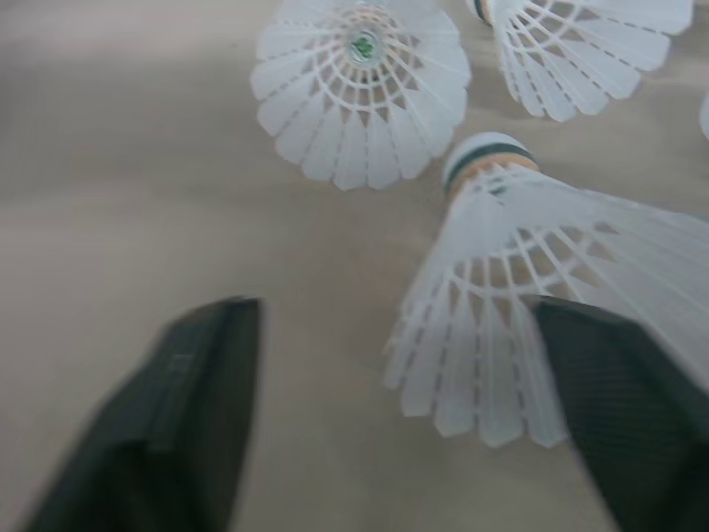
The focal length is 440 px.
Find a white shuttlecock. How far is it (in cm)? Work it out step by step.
Position in the image: (360, 82)
Opposite edges: (255, 94), (466, 94)
Size in the image = 466 − 255 = 211 px
Physical size ≈ 7.3 cm
Depth = focal length × physical size ÷ size in the image = 440 × 7.3 ÷ 211 = 15.2 cm
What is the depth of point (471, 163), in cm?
12.1
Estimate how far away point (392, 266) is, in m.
0.11
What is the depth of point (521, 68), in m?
0.14
